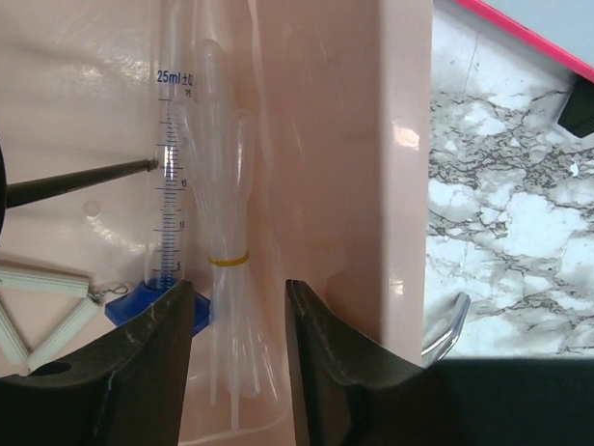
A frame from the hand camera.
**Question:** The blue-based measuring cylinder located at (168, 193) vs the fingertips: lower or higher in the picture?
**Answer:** higher

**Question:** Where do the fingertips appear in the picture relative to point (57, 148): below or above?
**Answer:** below

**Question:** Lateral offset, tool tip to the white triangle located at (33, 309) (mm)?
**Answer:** left 119 millimeters

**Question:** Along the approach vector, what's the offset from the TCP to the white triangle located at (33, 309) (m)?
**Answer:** about 0.037 meters

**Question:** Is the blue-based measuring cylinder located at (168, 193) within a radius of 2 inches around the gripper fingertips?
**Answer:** no

